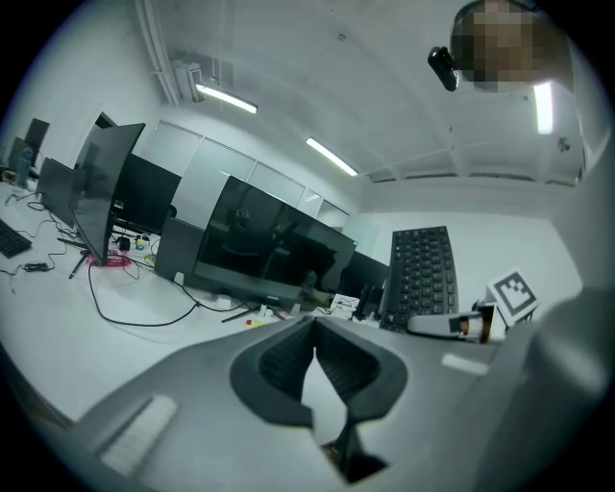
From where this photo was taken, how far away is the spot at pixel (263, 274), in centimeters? It's roughly 51.7 cm from the lens.
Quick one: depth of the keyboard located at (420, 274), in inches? I'd say 9.3 in.
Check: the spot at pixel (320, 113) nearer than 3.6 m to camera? yes
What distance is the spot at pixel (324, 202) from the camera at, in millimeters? I'd say 3459 mm.
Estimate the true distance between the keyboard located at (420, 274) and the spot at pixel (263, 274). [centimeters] It comes to 47.9 cm.
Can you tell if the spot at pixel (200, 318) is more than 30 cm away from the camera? yes
